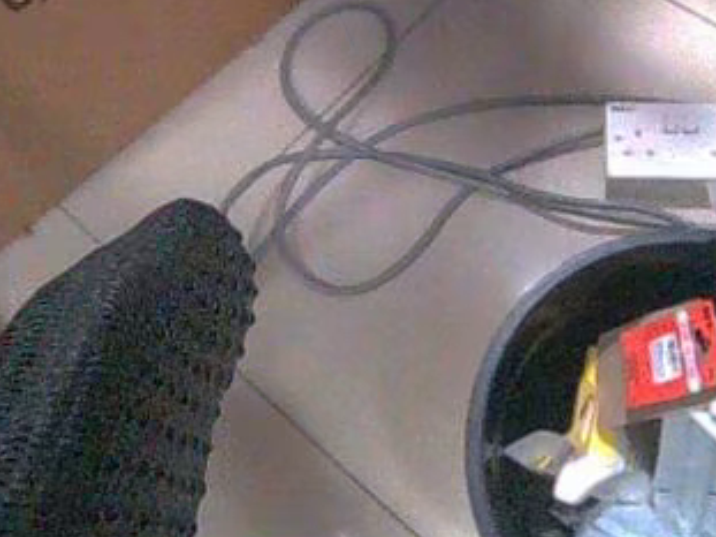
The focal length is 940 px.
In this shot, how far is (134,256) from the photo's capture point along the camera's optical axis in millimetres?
83

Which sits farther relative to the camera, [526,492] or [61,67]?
[61,67]

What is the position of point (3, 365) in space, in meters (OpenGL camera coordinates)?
(-0.026, -0.007, -0.074)

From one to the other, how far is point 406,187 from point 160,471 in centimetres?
82.9

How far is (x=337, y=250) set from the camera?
890 mm

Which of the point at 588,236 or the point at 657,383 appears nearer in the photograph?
the point at 657,383

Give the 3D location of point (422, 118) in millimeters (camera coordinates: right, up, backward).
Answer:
(65, 150, -928)

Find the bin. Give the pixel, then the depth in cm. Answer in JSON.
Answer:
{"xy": [509, 381], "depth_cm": 58.1}

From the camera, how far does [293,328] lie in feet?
2.849

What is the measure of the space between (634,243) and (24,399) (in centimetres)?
52.7

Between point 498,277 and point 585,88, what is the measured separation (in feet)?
0.727

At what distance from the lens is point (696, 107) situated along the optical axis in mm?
841

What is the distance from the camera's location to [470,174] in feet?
2.929

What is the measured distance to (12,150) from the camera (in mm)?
865

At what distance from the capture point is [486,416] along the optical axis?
54.9 cm

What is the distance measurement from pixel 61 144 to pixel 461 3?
0.428 m

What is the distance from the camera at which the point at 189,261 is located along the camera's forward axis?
88 mm

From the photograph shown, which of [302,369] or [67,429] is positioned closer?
[67,429]
